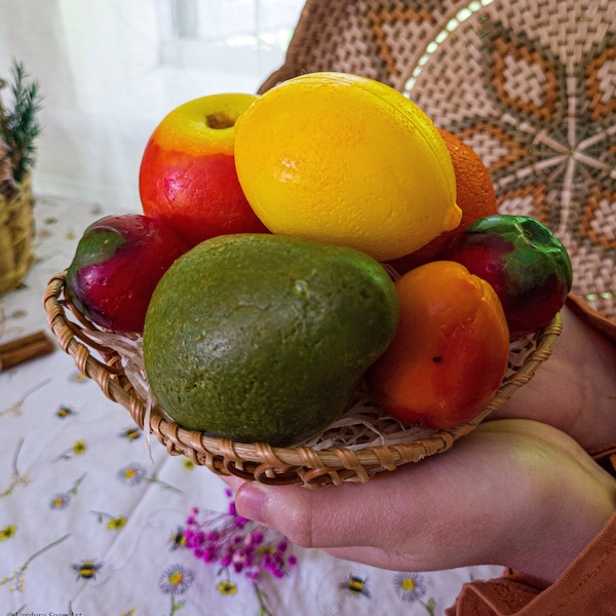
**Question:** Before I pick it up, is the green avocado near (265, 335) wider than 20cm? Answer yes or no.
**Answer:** no

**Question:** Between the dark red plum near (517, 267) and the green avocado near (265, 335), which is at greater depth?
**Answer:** the dark red plum

